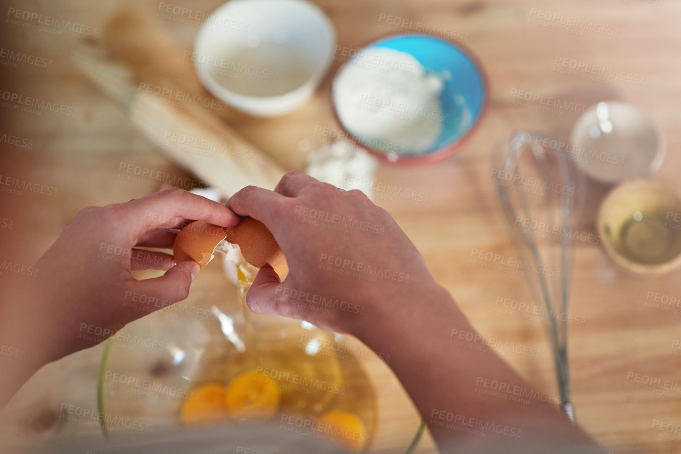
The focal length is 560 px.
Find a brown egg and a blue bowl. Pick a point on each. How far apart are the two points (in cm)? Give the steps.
Brown egg: at (257, 245), depth: about 35.9 cm
Blue bowl: at (451, 95), depth: about 52.2 cm
Offset across the image: about 20.7 cm
Depth offset = 52.2 - 35.9 = 16.3 cm
Distance = sqrt(offset across the image^2 + depth offset^2) = sqrt(20.7^2 + 16.3^2) = 26.3 cm
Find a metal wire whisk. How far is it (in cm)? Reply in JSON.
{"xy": [536, 245], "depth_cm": 50.1}
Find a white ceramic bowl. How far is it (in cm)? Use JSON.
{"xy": [617, 143], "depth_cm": 51.7}
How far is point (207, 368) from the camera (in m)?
0.43
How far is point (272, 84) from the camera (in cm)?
54.9
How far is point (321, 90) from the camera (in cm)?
53.6
